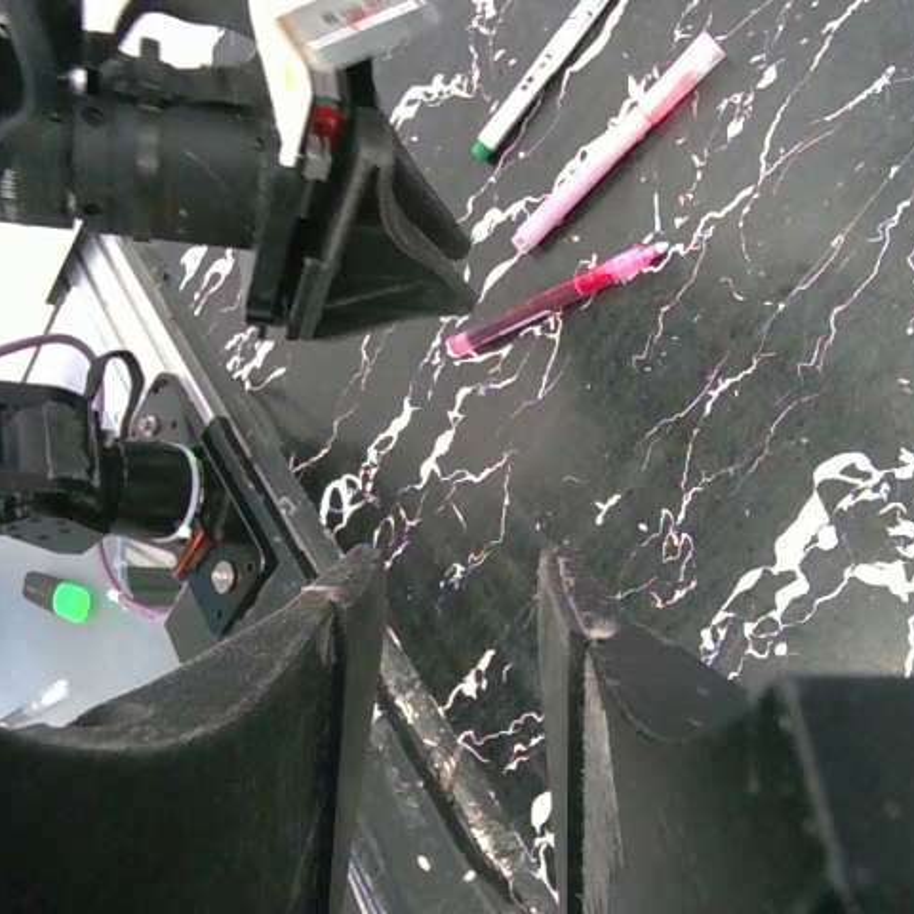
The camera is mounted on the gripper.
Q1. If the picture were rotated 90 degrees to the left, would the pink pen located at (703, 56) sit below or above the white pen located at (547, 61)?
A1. Above.

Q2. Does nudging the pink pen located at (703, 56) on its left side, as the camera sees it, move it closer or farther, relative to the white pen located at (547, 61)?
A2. Farther.

